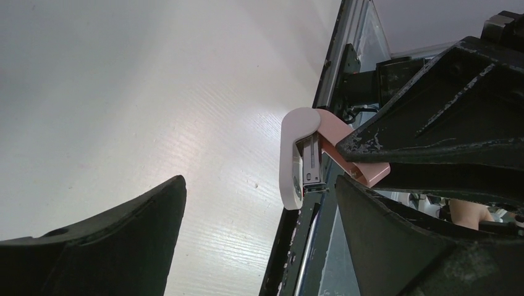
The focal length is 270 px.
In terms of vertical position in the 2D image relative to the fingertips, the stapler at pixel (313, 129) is further up.
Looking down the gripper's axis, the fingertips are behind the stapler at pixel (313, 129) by 0.033 metres.
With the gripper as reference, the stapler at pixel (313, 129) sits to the right.
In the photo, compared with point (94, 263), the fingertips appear higher.
